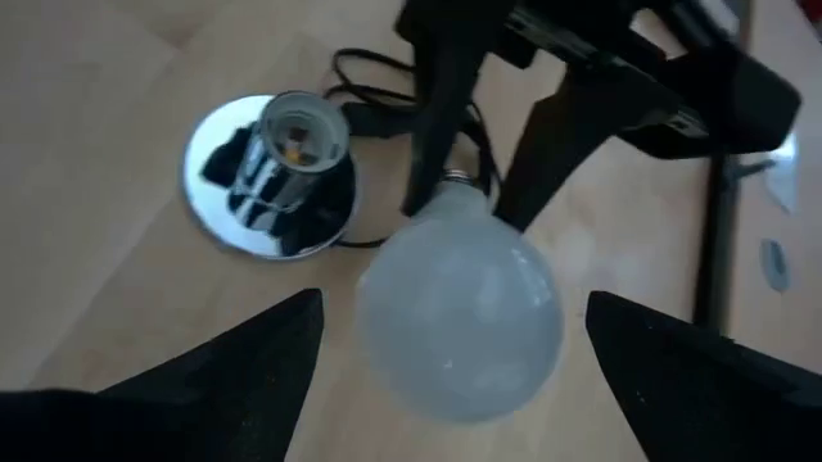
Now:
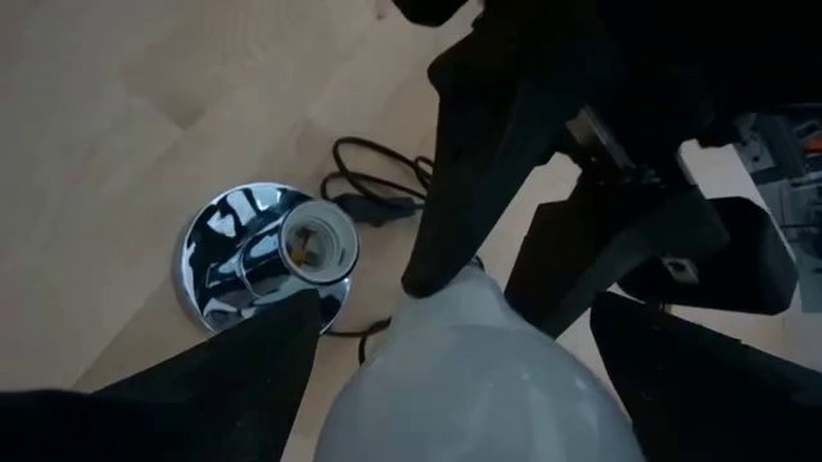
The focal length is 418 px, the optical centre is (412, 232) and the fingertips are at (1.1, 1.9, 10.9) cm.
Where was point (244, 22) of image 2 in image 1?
out of view
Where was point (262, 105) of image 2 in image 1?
[256, 20]
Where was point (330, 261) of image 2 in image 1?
[324, 155]
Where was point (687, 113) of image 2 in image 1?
out of view
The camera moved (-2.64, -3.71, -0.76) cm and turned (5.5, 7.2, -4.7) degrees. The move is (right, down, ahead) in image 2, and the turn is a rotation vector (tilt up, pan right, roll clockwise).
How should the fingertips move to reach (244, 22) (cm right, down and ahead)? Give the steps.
Match in image 1: out of view, so can't triangulate
Depth ≈ 28.2 cm
Right of the camera ≈ -11.4 cm
Down from the camera ≈ -14.4 cm
From the fingertips = (right, down, depth) - fingertips = (-11.4, -14.4, 28.2) - (1.1, 1.9, 10.9) = (-12.5, -16.3, 17.3) cm
Between the fingers? no
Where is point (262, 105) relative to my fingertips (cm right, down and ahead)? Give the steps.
Match in image 1: (256, 20)
Lens distortion: small
Corrected for the turn = (256, 20) rotated by (-5.5, -7.2, 4.7) degrees = (219, 45)
Shift in y = 45 - 105 = -60 px
Pixels from centre = 45 - 232 = -187 px
Depth = (focal length · move down - pixels from centre · move ahead) / shift = (418 · (-3.71) - (-187) · (-0.76)) / (-60) = (-1550.78 - 142.12) / (-60) = -1692.9 / (-60) = 28.2 cm
Right of the camera = (x - centre x) · depth / focal length = (262 - 412) · 28.2 / 418 = -10.1 cm
Down from the camera = (y - centre y) · depth / focal length = (105 - 232) · 28.2 / 418 = -8.6 cm
From the fingertips = (right, down, depth) - fingertips = (-10.1, -8.6, 28.2) - (1.1, 1.9, 10.9) = (-11.2, -10.5, 17.3) cm
Between the fingers? no
